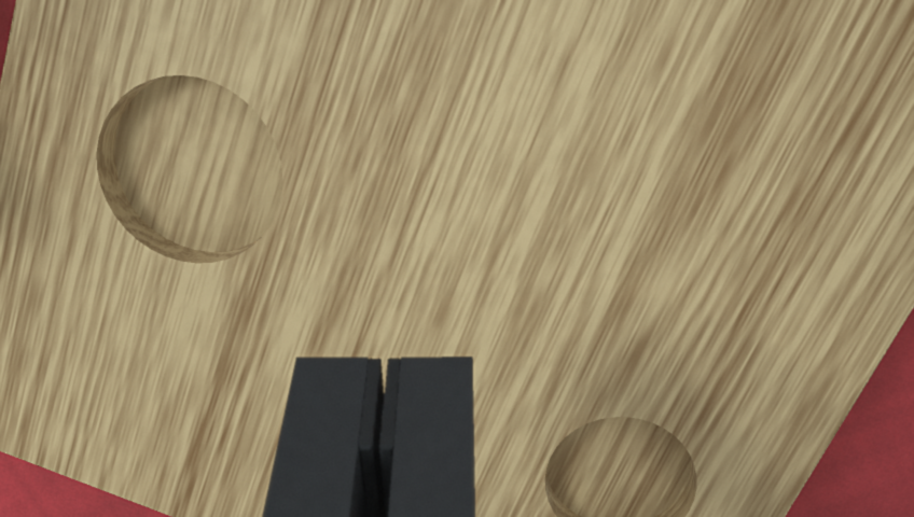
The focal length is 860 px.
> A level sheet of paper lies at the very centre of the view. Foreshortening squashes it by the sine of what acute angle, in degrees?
71
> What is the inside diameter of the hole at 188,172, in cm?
3.9
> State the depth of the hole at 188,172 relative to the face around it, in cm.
0.8
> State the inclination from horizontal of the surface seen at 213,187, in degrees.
0
